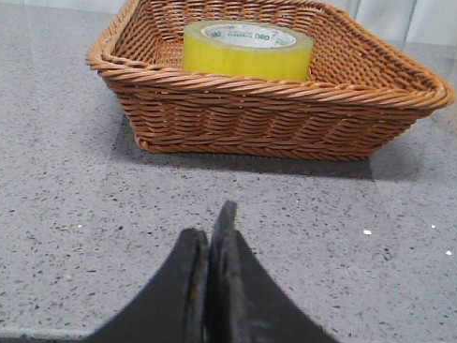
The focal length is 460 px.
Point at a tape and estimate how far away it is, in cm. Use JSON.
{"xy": [219, 47], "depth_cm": 35.2}
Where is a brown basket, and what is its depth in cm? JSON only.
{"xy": [365, 92], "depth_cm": 27.8}
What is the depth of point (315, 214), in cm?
27.4
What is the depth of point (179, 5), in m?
0.557
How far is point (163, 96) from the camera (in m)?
0.276
